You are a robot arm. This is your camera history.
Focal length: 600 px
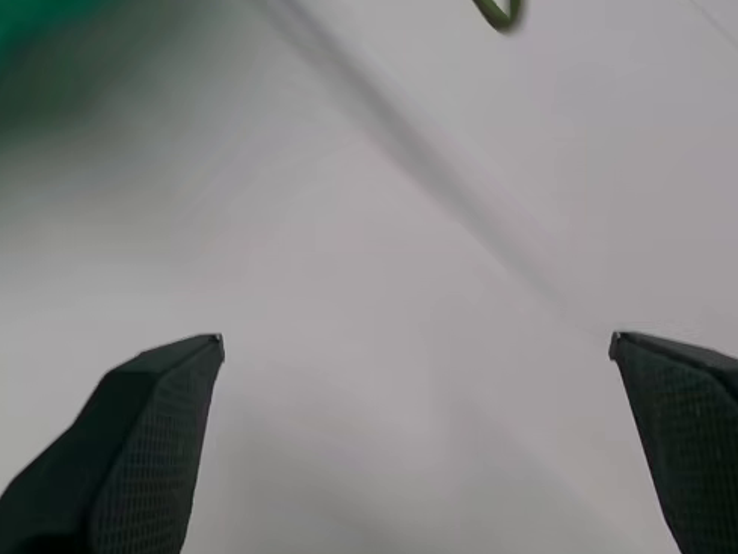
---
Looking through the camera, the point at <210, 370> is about 97 millimetres away.
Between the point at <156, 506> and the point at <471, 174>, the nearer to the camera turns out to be the point at <156, 506>.
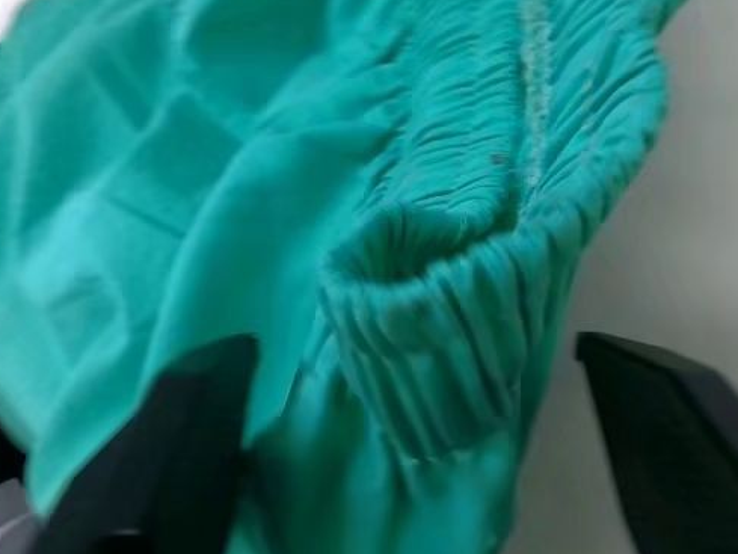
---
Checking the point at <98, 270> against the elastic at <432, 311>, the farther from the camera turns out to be the point at <98, 270>.
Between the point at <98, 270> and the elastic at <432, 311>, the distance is 88 millimetres.
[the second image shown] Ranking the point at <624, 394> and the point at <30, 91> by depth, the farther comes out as the point at <30, 91>.
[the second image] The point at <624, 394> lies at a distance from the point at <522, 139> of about 44 millimetres.
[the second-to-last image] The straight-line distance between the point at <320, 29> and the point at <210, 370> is 156 millimetres.
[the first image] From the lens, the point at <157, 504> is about 72 millimetres away.
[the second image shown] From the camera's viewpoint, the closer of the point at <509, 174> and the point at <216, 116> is the point at <509, 174>.
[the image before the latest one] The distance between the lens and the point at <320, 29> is 214 millimetres.
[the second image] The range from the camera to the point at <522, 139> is 101 millimetres.
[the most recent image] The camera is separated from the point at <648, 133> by 81 millimetres.
